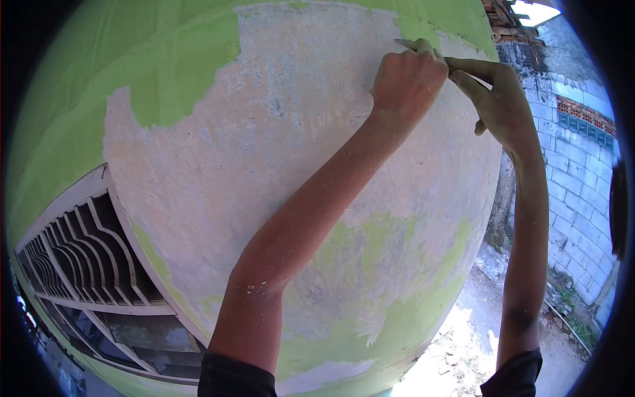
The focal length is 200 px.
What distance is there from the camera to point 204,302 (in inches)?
11.93

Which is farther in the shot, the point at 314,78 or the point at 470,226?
the point at 470,226

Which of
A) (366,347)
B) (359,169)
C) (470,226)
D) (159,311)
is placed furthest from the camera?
(366,347)

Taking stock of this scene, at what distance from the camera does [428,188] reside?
0.333 metres

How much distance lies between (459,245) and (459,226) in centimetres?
7.4

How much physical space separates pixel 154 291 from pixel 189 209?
24.5cm

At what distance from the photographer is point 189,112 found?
18.8 centimetres

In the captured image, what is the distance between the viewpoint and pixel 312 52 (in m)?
0.197

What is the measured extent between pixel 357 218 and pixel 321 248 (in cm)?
7.3

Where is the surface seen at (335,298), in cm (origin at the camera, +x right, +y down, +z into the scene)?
(4.1, 18.0, 37.9)

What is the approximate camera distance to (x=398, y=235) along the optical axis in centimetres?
35.8

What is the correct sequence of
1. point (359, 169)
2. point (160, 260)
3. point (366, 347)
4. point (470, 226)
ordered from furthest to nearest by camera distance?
1. point (366, 347)
2. point (470, 226)
3. point (160, 260)
4. point (359, 169)

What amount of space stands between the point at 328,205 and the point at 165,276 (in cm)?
29.8

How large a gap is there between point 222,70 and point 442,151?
14.44 inches

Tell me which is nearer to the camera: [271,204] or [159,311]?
[271,204]

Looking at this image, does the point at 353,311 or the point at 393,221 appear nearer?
the point at 393,221

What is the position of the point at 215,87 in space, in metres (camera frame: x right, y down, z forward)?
(-0.117, -0.142, 0.185)

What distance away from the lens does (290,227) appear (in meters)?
0.205

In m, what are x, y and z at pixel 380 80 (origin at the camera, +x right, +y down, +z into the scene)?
(0.072, -0.141, 0.184)

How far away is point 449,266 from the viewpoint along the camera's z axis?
473 millimetres

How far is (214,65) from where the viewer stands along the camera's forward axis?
170 mm

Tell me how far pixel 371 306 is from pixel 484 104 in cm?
45.1

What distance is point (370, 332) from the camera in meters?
0.494
